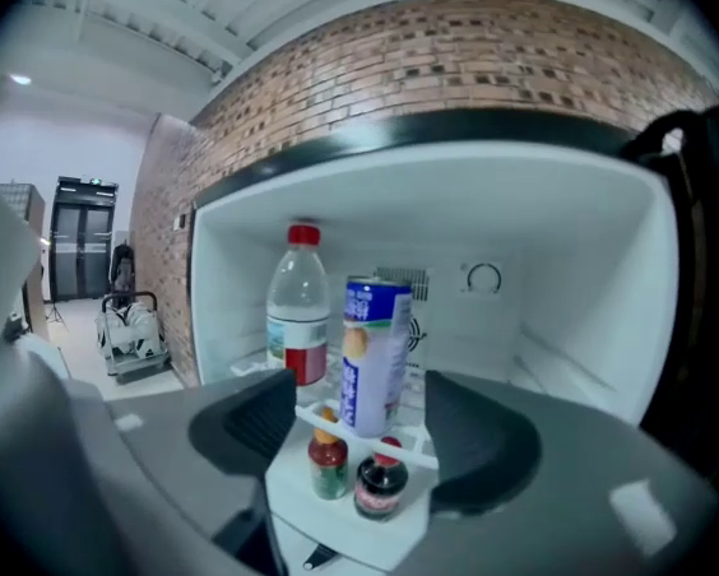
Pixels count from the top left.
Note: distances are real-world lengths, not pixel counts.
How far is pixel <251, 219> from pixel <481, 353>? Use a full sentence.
A straight line from pixel <251, 219> to pixel <481, 353> would be 0.335 m long.

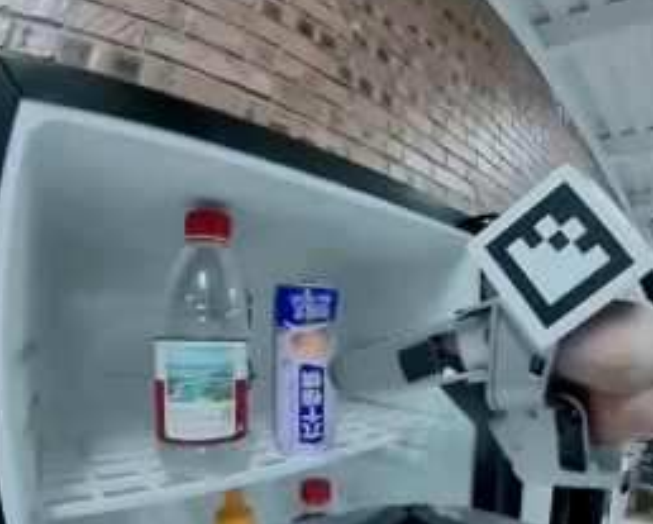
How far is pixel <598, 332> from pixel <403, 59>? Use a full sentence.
A straight line from pixel <598, 332> to pixel <403, 59> would be 1.021 m long.

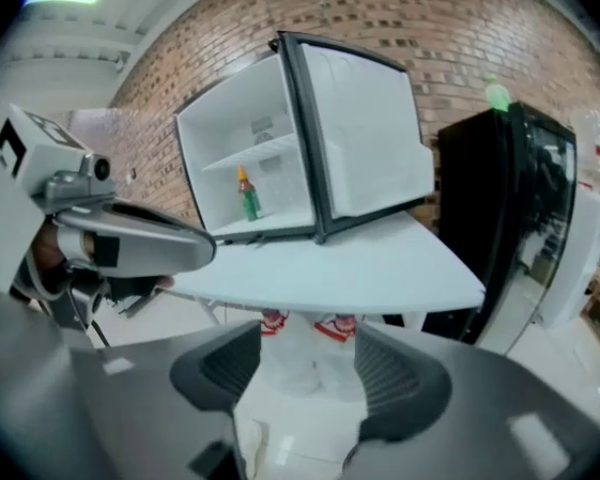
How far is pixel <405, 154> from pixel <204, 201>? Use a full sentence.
A straight line from pixel <405, 154> to pixel <204, 201> would be 0.632 m long.

